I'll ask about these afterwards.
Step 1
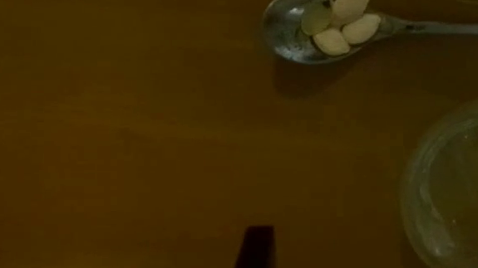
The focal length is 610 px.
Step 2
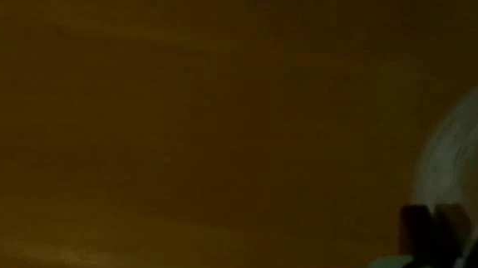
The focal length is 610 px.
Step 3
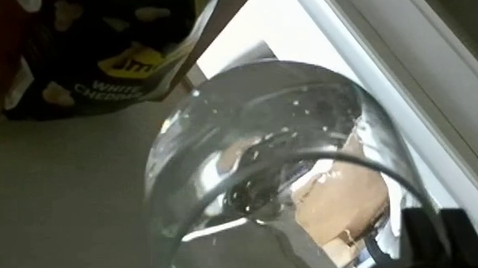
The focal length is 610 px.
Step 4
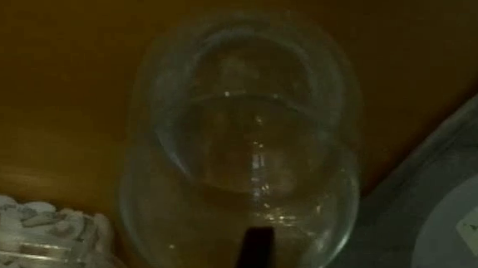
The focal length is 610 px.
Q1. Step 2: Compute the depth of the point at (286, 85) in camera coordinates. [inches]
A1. 10.0 in

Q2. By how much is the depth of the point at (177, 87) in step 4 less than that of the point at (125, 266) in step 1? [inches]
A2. 1.7 in

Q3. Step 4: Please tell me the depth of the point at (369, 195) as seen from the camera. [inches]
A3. 11.6 in

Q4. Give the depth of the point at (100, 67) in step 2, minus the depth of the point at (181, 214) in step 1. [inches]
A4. -2.0 in

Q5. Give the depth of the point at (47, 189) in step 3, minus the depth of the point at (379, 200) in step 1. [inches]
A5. 4.9 in

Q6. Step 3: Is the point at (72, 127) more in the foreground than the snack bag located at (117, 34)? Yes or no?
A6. no

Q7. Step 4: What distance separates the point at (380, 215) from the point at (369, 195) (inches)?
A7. 0.5 in

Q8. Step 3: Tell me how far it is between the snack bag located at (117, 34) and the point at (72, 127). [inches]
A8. 4.8 in

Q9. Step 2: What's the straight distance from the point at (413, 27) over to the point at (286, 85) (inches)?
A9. 2.2 in

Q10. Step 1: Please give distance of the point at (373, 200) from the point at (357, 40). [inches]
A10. 3.2 in

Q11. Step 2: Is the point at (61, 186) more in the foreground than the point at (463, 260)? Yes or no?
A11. no

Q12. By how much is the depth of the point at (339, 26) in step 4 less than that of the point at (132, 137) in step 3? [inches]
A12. 8.5 in

